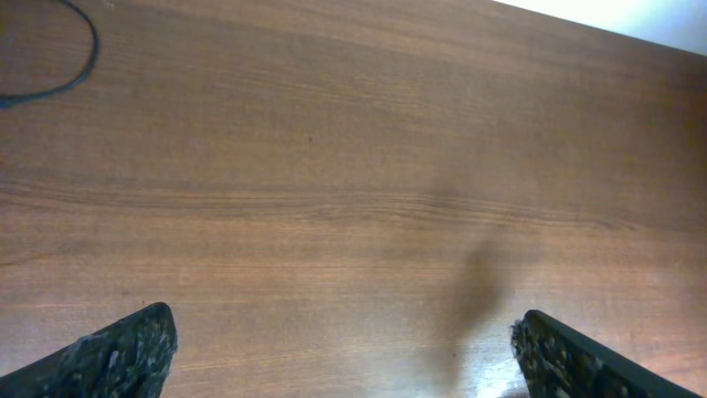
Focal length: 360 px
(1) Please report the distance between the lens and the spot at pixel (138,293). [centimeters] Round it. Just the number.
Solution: 39
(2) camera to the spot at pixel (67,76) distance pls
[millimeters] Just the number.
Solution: 418
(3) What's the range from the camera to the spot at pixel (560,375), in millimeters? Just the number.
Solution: 80
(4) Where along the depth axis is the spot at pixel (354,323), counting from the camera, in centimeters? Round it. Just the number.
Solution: 46
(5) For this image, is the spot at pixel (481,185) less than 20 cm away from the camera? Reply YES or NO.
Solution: NO
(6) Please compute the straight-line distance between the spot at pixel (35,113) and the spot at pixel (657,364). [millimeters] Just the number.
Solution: 971
